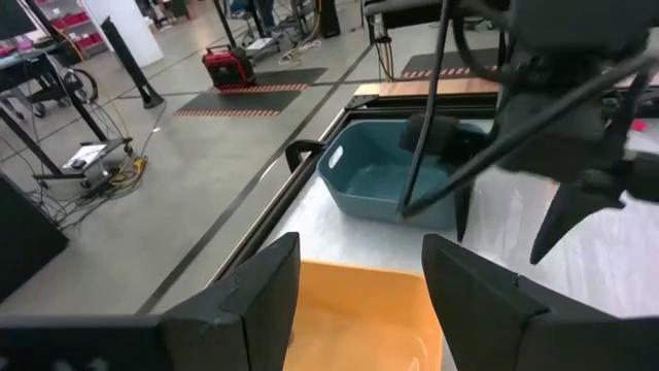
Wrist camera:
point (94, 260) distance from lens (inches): 81
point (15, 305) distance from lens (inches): 74
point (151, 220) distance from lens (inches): 88
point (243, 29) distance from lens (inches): 197
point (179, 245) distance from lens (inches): 77
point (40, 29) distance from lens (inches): 101
